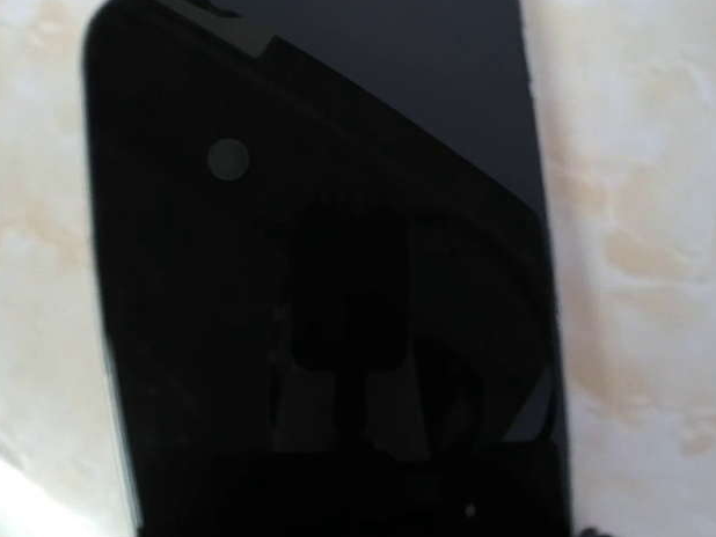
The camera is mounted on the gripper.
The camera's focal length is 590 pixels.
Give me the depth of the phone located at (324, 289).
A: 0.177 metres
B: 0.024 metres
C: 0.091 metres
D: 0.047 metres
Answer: C: 0.091 metres
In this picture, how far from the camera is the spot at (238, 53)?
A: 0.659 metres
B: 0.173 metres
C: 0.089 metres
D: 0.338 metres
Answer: C: 0.089 metres
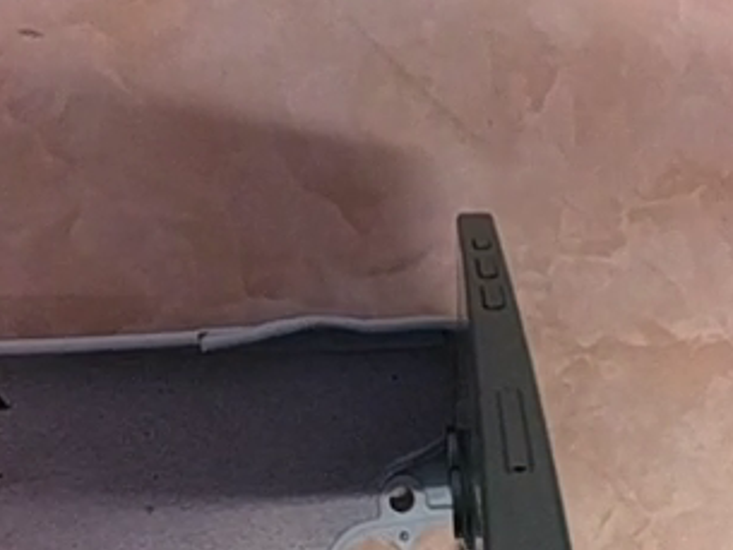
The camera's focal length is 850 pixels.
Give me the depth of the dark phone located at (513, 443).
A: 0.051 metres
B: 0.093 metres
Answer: B: 0.093 metres
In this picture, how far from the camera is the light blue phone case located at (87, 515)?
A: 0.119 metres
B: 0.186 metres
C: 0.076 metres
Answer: B: 0.186 metres
